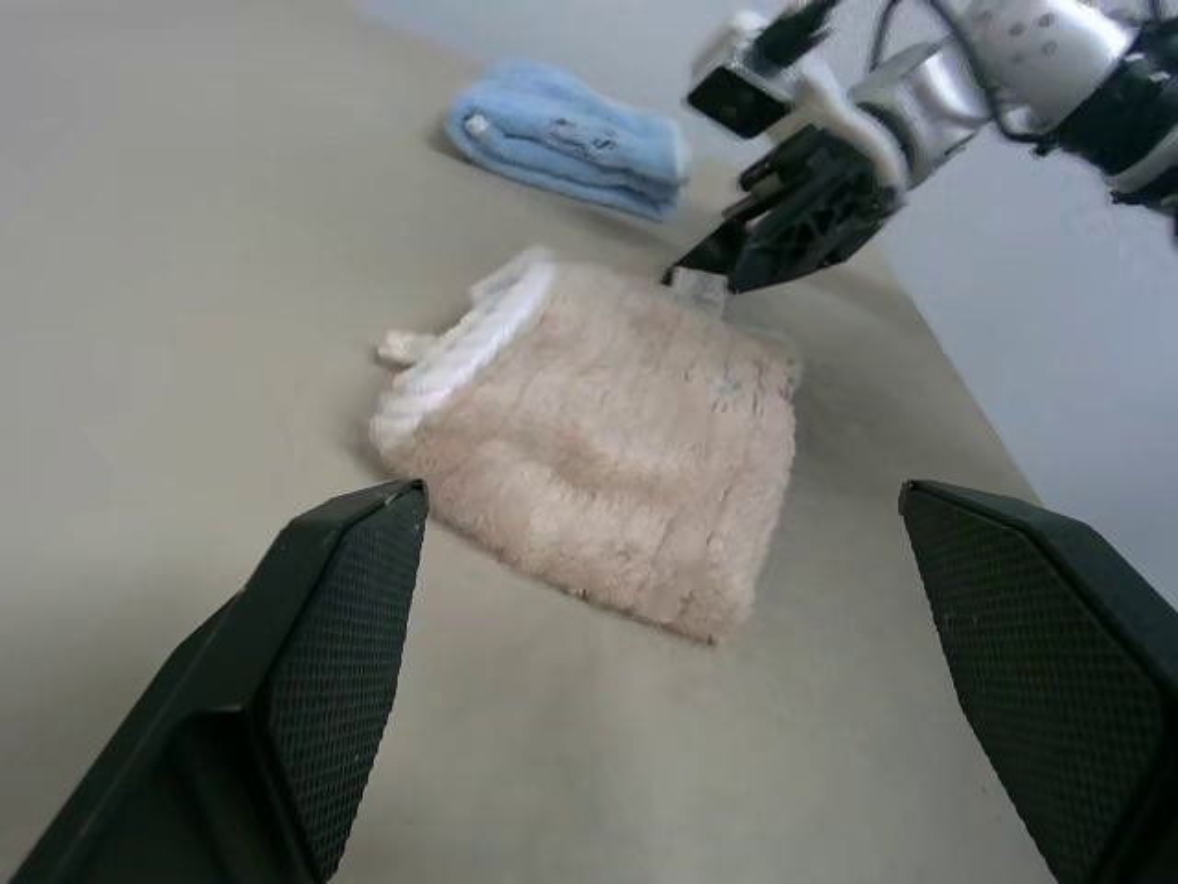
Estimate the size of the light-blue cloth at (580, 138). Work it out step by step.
Real size ≈ 13.2 cm
Edges: (458, 98), (684, 173)
Apparent size = √((684 − 458)² + (173 − 98)²) = 238 px
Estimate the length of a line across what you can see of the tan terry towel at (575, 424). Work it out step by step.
Real size ≈ 13.2 cm
Edges: (385, 354), (781, 500)
Apparent size = √((781 − 385)² + (500 − 354)²) = 422 px
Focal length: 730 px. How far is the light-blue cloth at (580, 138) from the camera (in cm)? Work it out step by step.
Depth = focal length × real size ÷ apparent size = 730 × 13.2 ÷ 238 = 40.5 cm
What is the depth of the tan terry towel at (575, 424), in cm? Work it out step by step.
Depth = focal length × real size ÷ apparent size = 730 × 13.2 ÷ 422 = 22.8 cm
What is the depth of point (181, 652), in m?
0.063
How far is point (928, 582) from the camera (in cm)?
9.8
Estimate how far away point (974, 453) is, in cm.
33.5
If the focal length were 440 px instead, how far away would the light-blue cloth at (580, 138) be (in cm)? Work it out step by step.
Depth = focal length × real size ÷ apparent size = 440 × 13.2 ÷ 238 = 24.4 cm
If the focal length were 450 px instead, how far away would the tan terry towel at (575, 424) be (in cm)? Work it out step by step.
Depth = focal length × real size ÷ apparent size = 450 × 13.2 ÷ 422 = 14.1 cm
